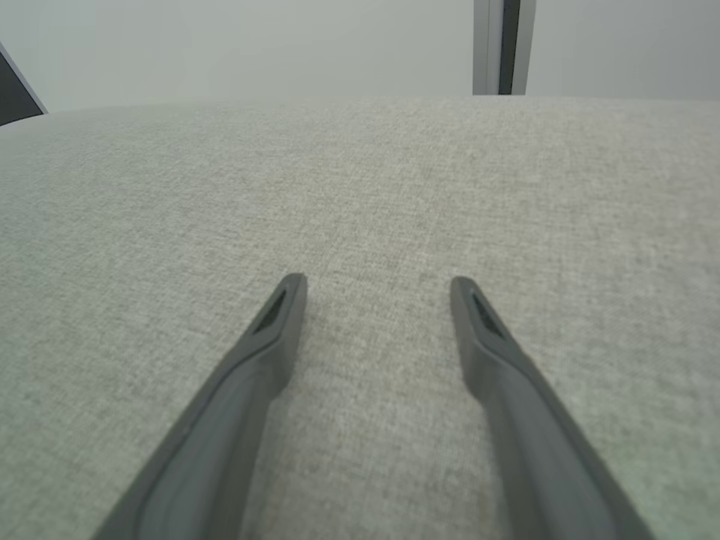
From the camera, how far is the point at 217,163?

7.8 inches

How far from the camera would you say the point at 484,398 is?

3.0 inches

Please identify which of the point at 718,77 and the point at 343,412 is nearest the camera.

the point at 343,412

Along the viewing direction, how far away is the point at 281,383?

3.3 inches

